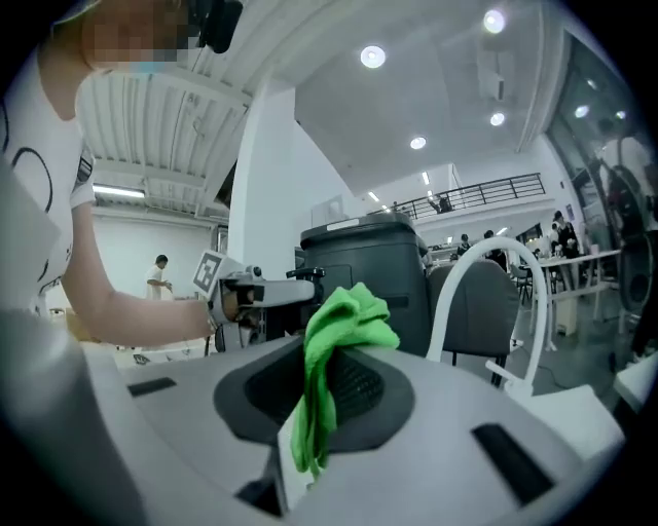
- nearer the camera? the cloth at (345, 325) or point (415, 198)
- The cloth at (345, 325).
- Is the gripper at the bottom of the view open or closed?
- Closed on an object
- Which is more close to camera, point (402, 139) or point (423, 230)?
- Point (402, 139).
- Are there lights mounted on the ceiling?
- Yes, there are several lights on the ceiling.
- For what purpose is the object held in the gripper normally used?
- Wiping and cleaning surfaces
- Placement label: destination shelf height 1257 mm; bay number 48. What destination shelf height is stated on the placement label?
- The stated destination shelf height is 1257 mm.
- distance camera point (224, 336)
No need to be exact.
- 7 inches.
